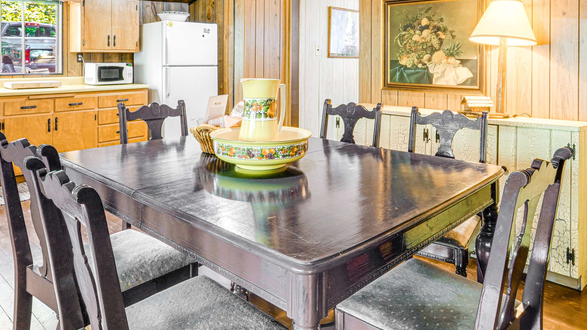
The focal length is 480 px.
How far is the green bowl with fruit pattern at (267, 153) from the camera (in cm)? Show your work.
Edge pixels: (213, 148), (307, 148)
Real size ≈ 32.2 cm
Size in the image = 307 − 213 = 94 px
Distance from the camera = focal length × real size ÷ size in the image = 480 × 32.2 ÷ 94 = 164.4 cm
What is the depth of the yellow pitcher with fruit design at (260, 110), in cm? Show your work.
Edge pixels: (263, 78), (263, 141)
Real size ≈ 21.9 cm
Size in the image = 141 − 78 = 63 px
Distance from the camera = focal length × real size ÷ size in the image = 480 × 21.9 ÷ 63 = 166.9 cm
